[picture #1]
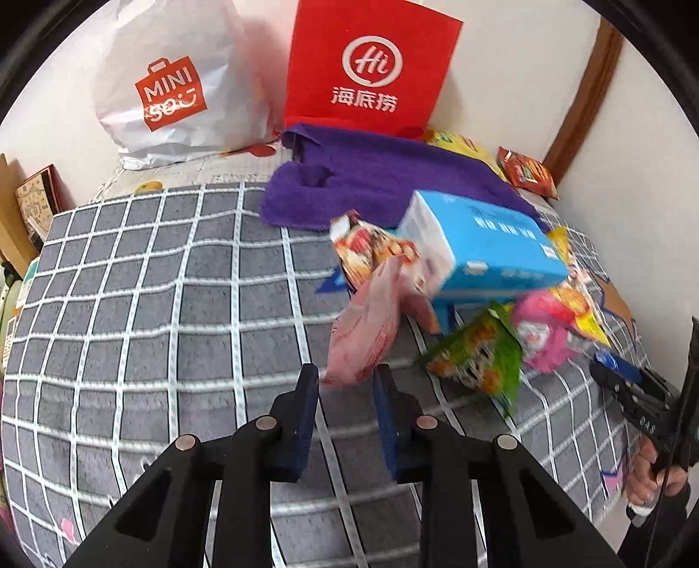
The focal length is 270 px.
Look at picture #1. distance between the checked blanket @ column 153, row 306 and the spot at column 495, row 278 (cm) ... 25.5
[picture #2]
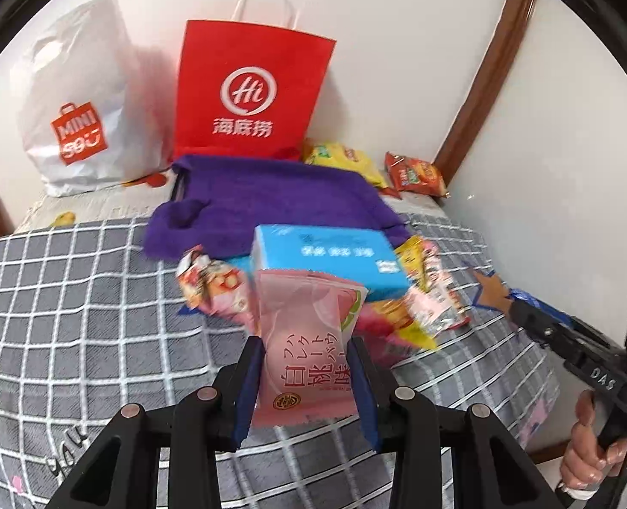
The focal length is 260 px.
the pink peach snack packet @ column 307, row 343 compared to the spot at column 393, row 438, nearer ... spot at column 393, row 438
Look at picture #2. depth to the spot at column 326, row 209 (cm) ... 41.8
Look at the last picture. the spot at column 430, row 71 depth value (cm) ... 47.6
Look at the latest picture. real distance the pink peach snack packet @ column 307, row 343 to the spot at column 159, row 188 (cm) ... 37.8
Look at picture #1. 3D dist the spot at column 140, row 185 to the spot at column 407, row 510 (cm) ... 42.0
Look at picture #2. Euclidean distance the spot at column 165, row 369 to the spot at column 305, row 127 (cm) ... 40.8
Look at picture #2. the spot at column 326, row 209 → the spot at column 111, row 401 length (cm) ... 38.3
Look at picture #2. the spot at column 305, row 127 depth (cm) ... 41.6
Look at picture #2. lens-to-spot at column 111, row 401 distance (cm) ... 14.0
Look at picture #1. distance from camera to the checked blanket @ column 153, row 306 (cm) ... 15.9
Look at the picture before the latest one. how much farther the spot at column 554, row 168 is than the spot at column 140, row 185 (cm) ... 25.5
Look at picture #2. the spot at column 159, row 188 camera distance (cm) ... 35.8
